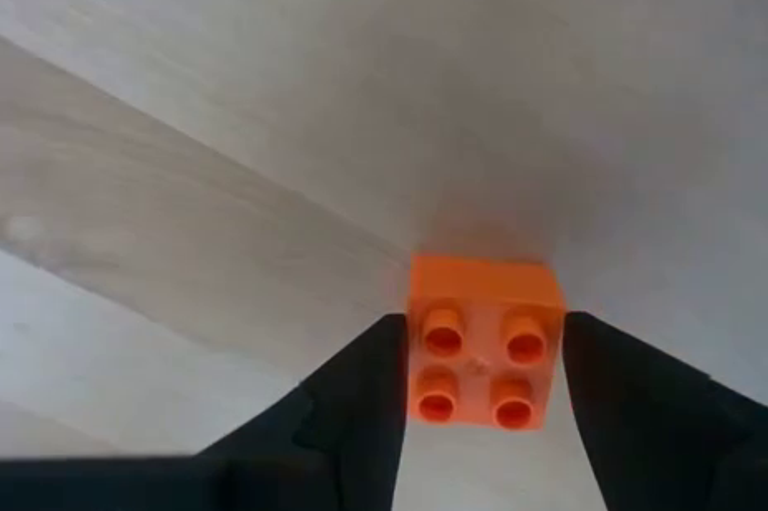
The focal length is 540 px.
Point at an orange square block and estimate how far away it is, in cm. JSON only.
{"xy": [487, 306], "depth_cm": 11.0}
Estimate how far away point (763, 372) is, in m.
0.140
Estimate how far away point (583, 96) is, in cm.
11.1
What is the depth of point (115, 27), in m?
0.106
